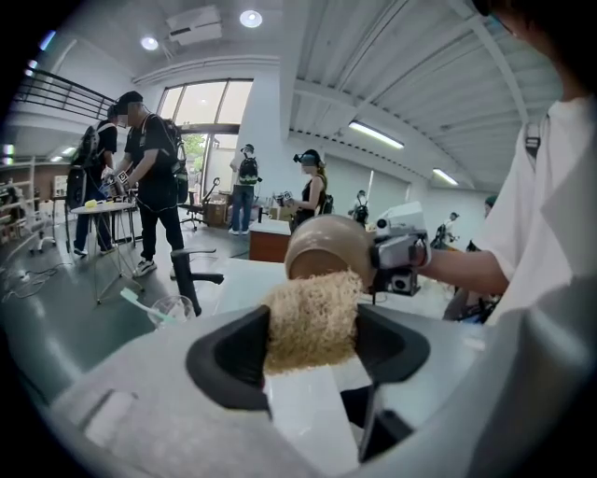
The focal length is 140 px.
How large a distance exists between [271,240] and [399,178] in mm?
5019

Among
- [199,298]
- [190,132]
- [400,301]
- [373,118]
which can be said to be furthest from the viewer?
[190,132]

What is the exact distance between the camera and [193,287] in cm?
27.9

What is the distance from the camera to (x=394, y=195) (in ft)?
14.14

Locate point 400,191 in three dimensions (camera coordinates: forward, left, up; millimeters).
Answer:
(4301, -3346, 1579)

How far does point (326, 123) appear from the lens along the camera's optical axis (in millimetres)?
2701

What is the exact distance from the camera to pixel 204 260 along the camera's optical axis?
4.822 ft

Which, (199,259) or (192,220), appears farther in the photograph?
(192,220)

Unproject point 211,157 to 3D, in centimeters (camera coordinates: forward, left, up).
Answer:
(344.7, 285.1, 239.5)

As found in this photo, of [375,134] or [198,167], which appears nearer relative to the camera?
[375,134]

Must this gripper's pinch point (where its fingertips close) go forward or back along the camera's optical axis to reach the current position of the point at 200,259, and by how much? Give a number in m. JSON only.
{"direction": "forward", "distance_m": 1.372}

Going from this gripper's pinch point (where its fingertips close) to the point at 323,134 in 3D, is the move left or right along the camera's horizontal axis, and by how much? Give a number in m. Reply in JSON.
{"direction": "right", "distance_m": 0.460}

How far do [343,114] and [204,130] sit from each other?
3922 mm

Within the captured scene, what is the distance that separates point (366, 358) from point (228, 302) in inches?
17.18

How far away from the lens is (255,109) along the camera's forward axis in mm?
2892

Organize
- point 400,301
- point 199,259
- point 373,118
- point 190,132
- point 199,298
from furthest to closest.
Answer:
1. point 190,132
2. point 373,118
3. point 199,259
4. point 400,301
5. point 199,298

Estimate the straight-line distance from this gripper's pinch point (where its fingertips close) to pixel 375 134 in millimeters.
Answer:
3090

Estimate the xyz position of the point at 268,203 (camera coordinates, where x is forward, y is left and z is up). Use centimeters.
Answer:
(351.6, 97.1, 84.3)

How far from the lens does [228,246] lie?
6.613ft

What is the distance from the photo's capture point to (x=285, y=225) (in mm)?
1663

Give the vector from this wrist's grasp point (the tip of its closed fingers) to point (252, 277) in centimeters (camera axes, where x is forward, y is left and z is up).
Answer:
(41.3, 21.8, -10.9)

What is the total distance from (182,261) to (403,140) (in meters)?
3.96

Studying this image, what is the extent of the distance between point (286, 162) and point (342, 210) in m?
2.16

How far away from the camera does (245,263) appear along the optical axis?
606mm

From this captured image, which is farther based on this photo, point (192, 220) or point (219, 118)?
point (219, 118)

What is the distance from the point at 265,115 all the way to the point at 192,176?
2836mm

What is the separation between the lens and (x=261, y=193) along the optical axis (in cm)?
359.9
